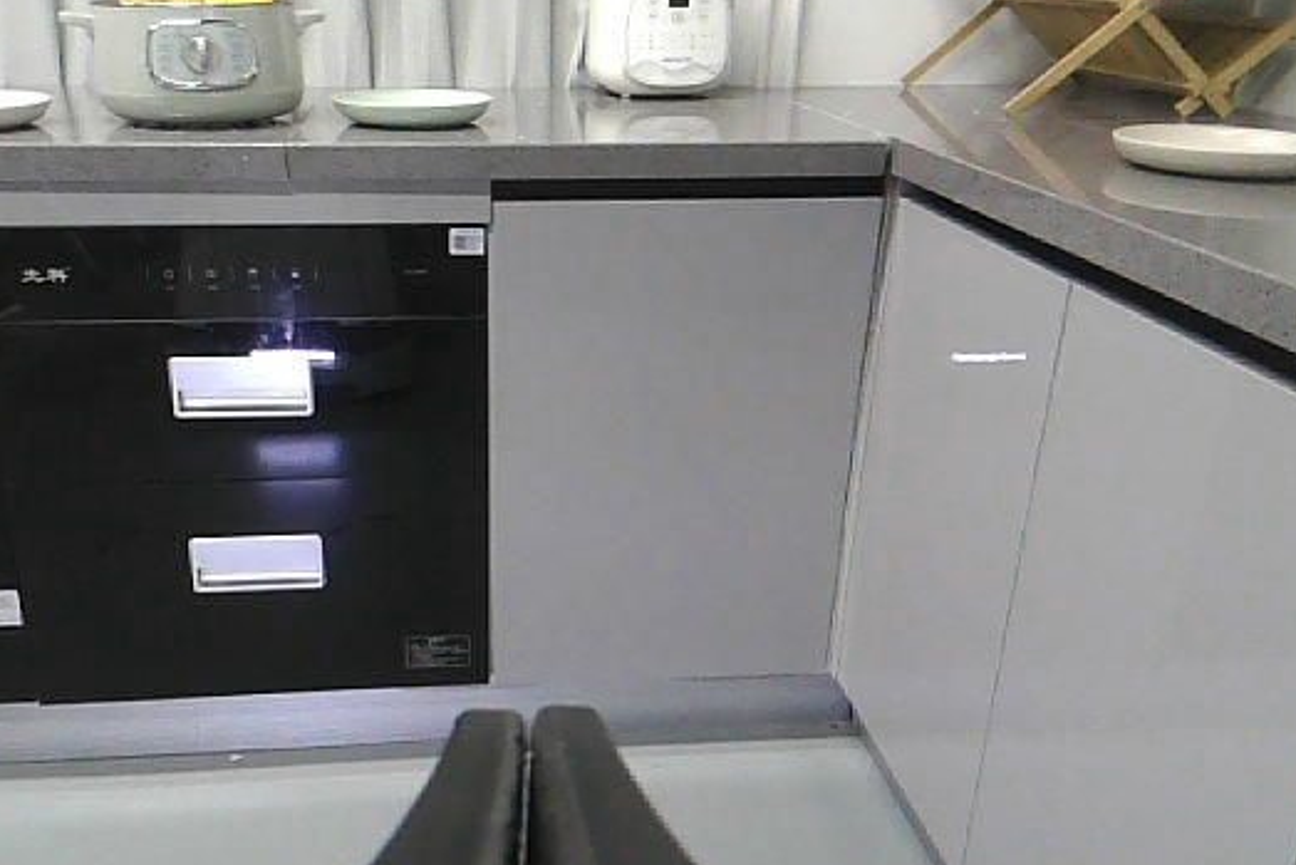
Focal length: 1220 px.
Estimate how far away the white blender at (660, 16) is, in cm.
178.2
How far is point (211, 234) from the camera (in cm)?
138.9
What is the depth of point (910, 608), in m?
1.43
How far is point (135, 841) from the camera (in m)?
1.53
